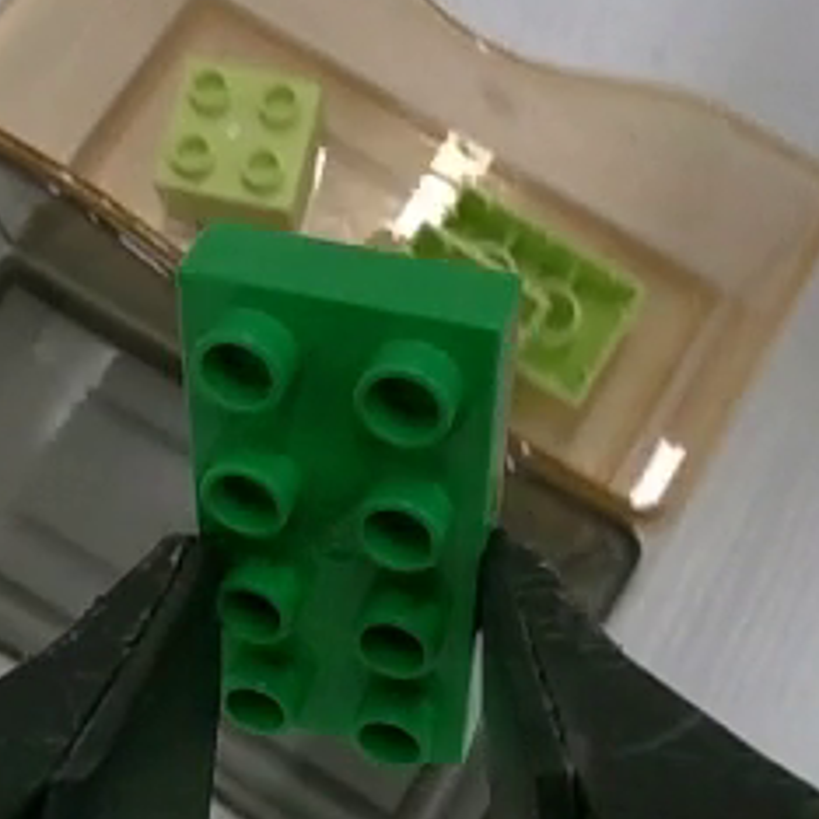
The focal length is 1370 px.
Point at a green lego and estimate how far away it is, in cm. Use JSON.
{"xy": [348, 372], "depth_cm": 12.6}
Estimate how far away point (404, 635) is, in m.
0.146
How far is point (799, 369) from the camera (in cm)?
32.1
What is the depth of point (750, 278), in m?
0.324
